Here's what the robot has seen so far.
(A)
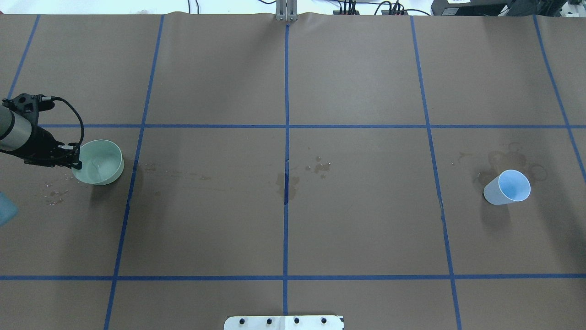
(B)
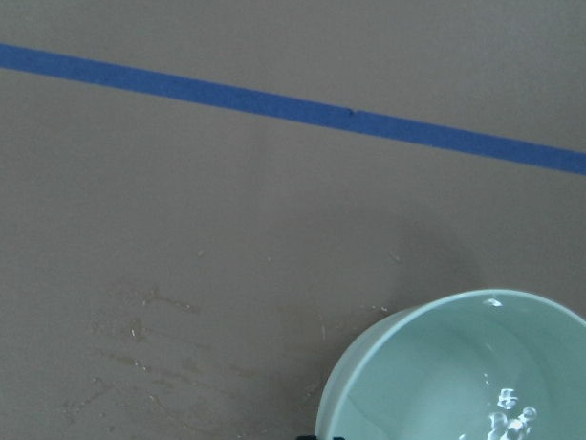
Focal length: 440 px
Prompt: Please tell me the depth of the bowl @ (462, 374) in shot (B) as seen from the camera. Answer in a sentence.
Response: From the lens, the bowl @ (462, 374) in shot (B) is about 0.202 metres away.

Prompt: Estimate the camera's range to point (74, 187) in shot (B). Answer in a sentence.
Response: Point (74, 187) in shot (B) appears at a camera distance of 0.189 metres.

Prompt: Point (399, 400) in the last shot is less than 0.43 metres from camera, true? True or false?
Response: True

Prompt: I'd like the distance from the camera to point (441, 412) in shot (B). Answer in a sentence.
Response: The depth of point (441, 412) in shot (B) is 0.201 metres.

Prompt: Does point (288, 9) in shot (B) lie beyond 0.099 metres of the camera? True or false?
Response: True

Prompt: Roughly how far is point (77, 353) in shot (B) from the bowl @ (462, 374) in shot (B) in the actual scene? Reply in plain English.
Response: Straight-line distance, point (77, 353) in shot (B) to the bowl @ (462, 374) in shot (B): 0.170 metres.

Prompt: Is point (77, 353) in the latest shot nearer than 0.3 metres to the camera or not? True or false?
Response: True

